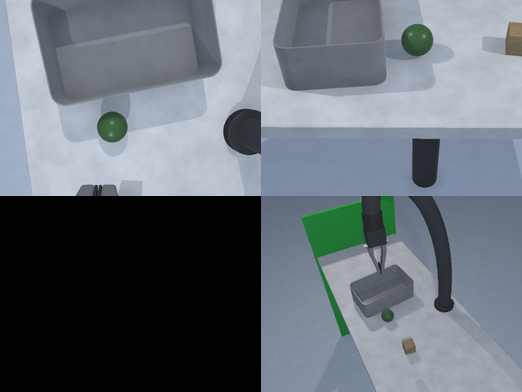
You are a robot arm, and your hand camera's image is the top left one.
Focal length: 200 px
[request] Estimate how far the bin at (124, 46) lies from the ball at (112, 127) in the physical scene.
[reply] Approximately 15.8 centimetres
[request] Estimate how far pixel (223, 191) lies from pixel (172, 90) in the physical scene.
[reply] Approximately 23.8 centimetres
[request] Estimate how far pixel (157, 109) lies from pixel (225, 173) in the physical scene.
[reply] Approximately 19.6 centimetres
